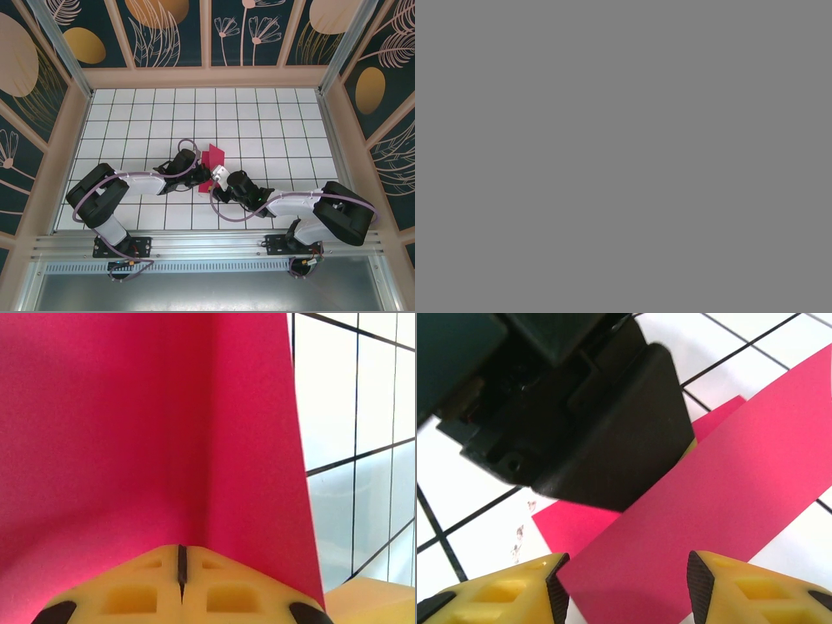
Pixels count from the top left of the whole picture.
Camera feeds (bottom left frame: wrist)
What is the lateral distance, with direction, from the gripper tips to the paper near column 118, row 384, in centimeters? About 2.2 cm to the left, I think.
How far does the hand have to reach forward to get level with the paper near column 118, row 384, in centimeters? 4.4 cm ahead.
